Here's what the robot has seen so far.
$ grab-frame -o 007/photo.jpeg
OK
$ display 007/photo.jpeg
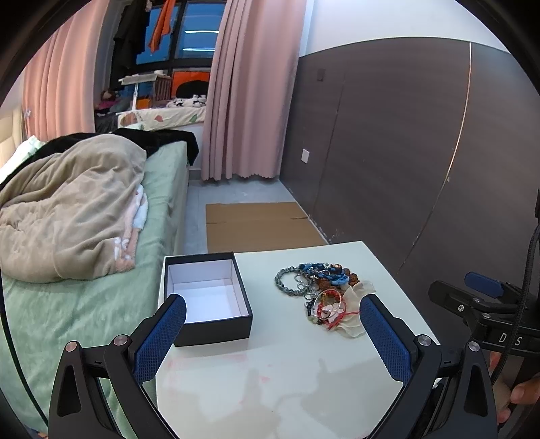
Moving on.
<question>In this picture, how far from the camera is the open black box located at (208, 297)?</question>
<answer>About 29.7 centimeters</answer>
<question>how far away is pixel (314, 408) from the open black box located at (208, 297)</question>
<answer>About 21.8 centimeters</answer>
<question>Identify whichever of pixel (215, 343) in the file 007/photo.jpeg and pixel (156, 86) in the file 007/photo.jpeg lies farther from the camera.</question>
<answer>Pixel (156, 86) in the file 007/photo.jpeg</answer>
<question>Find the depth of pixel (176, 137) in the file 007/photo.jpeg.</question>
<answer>About 107.3 centimeters</answer>
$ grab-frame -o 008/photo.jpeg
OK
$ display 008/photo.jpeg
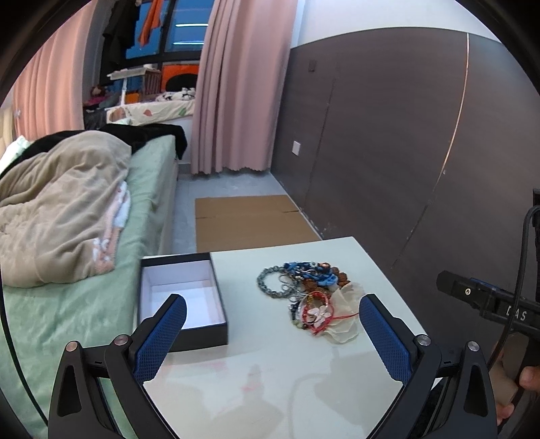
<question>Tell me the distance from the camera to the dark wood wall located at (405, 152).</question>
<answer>About 59.4 centimeters</answer>
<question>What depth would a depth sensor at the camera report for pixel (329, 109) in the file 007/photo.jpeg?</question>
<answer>About 104.7 centimeters</answer>
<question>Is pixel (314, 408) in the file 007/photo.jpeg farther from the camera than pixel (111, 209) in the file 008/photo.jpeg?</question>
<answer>No</answer>
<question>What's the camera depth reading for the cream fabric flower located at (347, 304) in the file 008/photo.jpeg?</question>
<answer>About 26.2 centimeters</answer>
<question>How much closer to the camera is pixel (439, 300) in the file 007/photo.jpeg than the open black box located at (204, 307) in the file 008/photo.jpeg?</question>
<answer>15.3 centimeters</answer>
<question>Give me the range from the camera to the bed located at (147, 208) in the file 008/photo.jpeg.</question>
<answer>About 47.1 centimeters</answer>
